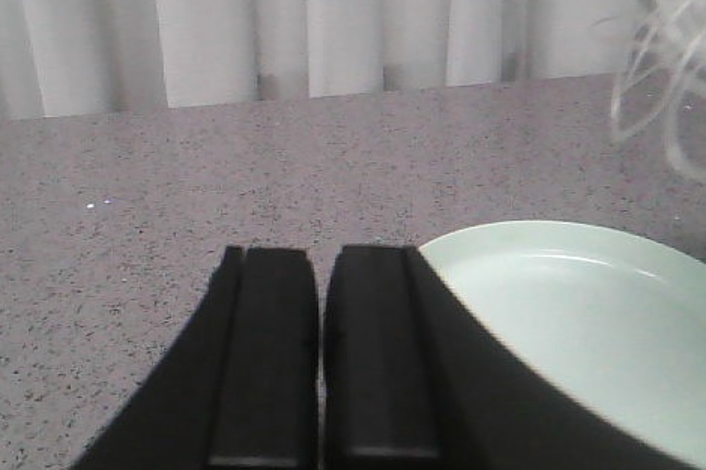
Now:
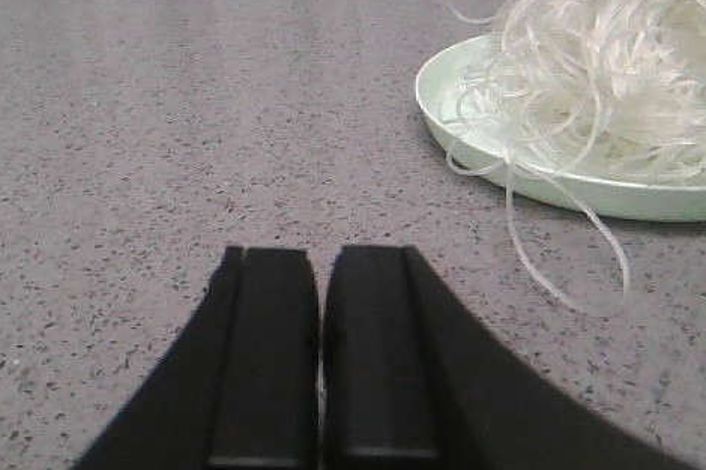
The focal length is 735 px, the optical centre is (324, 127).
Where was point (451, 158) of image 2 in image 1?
hidden
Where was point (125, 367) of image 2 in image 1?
out of view
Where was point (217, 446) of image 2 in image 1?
on the gripper
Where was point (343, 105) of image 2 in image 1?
hidden
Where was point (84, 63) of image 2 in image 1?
[43, 257]
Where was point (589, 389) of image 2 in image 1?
out of view
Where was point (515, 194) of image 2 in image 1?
hidden
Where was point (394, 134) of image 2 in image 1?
hidden
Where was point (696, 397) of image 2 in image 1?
out of view
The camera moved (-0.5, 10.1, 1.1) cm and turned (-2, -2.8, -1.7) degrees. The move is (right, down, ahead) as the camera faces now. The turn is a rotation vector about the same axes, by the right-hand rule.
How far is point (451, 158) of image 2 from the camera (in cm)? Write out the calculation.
Same point in image 1: hidden, so can't triangulate
Depth by eye ~ 32.8 cm
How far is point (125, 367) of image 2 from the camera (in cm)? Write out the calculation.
Same point in image 1: out of view, so can't triangulate
Depth by eye ~ 22.0 cm
